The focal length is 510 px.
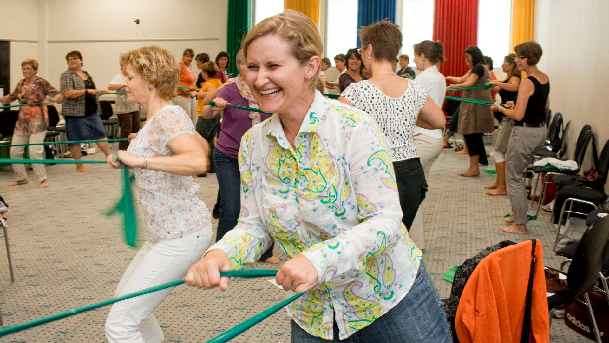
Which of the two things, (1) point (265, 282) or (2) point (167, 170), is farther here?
(1) point (265, 282)

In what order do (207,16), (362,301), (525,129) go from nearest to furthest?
(362,301)
(525,129)
(207,16)

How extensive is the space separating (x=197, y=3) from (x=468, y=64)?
7.79m

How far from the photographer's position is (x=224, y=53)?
7605 mm

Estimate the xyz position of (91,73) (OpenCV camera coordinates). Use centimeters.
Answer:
(-543, -250, 1303)

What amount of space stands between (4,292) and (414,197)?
2.87 metres

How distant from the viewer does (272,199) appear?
49.4 inches

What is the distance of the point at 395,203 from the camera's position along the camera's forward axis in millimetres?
1190

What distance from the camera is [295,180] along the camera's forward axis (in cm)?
123

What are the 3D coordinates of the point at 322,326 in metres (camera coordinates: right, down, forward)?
(0.05, 0.40, 1.32)

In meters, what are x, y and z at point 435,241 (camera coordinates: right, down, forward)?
(1.17, 0.63, 4.56)

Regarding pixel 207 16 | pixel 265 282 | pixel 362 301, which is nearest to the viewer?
pixel 362 301

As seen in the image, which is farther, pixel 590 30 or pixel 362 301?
pixel 590 30

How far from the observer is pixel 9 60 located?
481 inches

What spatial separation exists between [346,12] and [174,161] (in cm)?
1103

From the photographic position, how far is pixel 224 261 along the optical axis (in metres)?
1.17

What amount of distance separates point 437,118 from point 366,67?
521mm

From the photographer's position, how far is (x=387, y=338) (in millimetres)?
1336

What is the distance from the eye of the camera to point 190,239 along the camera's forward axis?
213cm

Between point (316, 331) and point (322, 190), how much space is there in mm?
400

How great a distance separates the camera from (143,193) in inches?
83.4

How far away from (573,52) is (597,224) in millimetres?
5152

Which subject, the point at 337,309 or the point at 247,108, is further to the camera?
the point at 247,108
